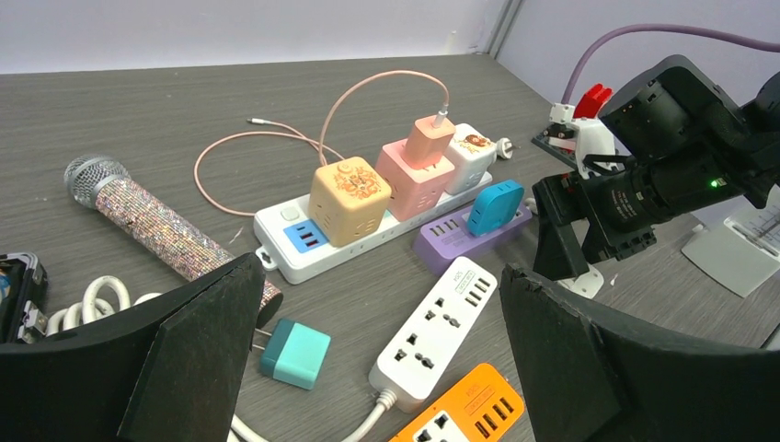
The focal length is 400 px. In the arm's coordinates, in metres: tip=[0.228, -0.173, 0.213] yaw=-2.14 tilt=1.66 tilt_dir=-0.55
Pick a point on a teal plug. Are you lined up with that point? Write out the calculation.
Teal plug: pixel (296, 347)
Where the gripper would land if lowered vertically: (318, 439)
Offset right in the picture: about -0.027 m
Offset up in the picture: about 0.057 m
Picture right, in the arm's axes = (cos(yaw), sin(yaw)) = (cos(-2.14), sin(-2.14)) = (-0.539, -0.842)
Picture up, in the arm's axes = (-sin(yaw), cos(yaw)) = (0.842, -0.539)
Move = offset right * picture right + offset up * picture up = -0.027 * (-0.539, -0.842) + 0.057 * (0.842, -0.539) = (0.063, -0.008) m
Target = tip + move = (0.228, -0.173) + (0.063, -0.008) = (0.291, -0.181) m
Distance to move = sqrt(0.063^2 + (-0.008)^2) = 0.064 m
Lined up (within 0.02 m)? 0.064 >= 0.02, so no
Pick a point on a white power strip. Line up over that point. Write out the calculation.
White power strip: pixel (413, 361)
Where the gripper would land if lowered vertically: (318, 439)
Offset right in the picture: about 0.065 m
Offset up in the picture: about 0.054 m
Picture right, in the arm's axes = (cos(yaw), sin(yaw)) = (cos(-2.14), sin(-2.14)) = (-0.539, -0.842)
Picture up, in the arm's axes = (-sin(yaw), cos(yaw)) = (0.842, -0.539)
Move = offset right * picture right + offset up * picture up = 0.065 * (-0.539, -0.842) + 0.054 * (0.842, -0.539) = (0.010, -0.084) m
Target = tip + move = (0.228, -0.173) + (0.010, -0.084) = (0.238, -0.257) m
Distance to move = sqrt(0.010^2 + (-0.084)^2) = 0.085 m
Lined up before moving (within 0.02 m)? 0.085 >= 0.02, so no
